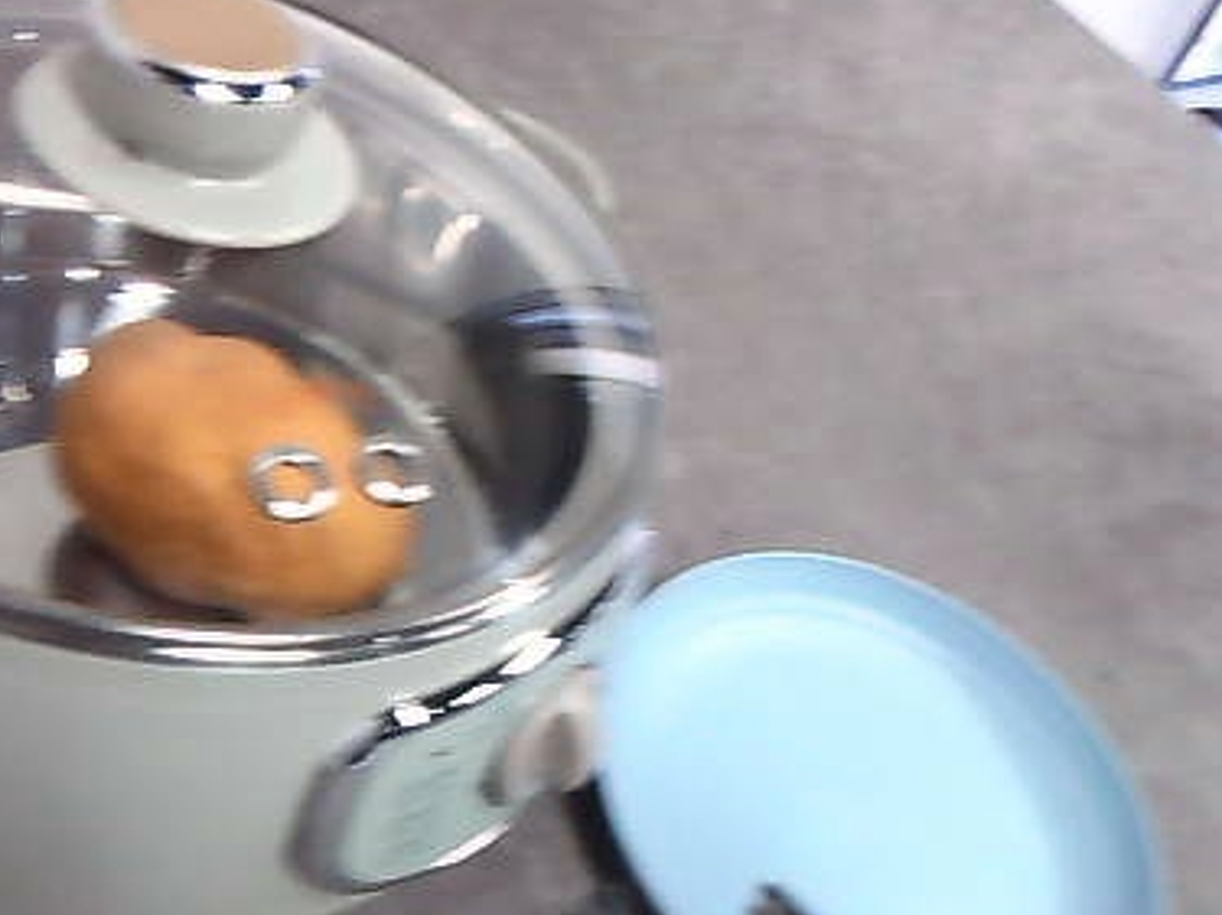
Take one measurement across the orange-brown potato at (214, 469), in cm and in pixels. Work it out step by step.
Actual size: about 9.0 cm
Edges: (57, 432), (418, 518)
Size in the image = sqrt((418 - 57)^2 + (518 - 432)^2) = 371 px
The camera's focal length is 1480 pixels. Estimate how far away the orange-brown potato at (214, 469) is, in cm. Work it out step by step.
Depth = focal length * actual size / size in the image = 1480 * 9.0 / 371 = 35.9 cm
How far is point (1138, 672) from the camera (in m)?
0.601
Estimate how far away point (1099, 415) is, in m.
0.715
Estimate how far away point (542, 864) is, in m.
0.441
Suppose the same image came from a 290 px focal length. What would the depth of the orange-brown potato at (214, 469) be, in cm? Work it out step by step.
Depth = focal length * actual size / size in the image = 290 * 9.0 / 371 = 7.0 cm
